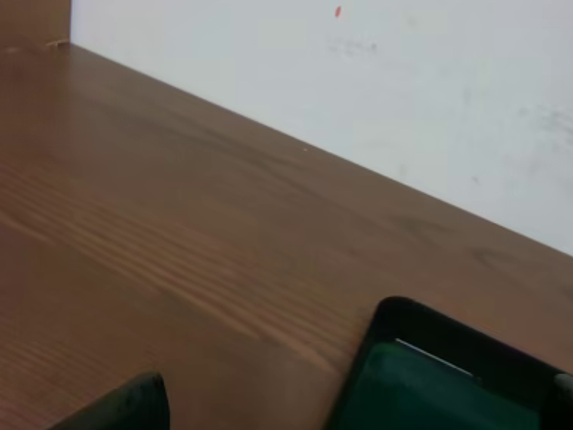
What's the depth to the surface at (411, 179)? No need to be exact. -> 0.61 metres
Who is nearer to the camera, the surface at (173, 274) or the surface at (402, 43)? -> the surface at (173, 274)
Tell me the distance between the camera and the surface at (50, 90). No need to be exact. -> 0.58 metres
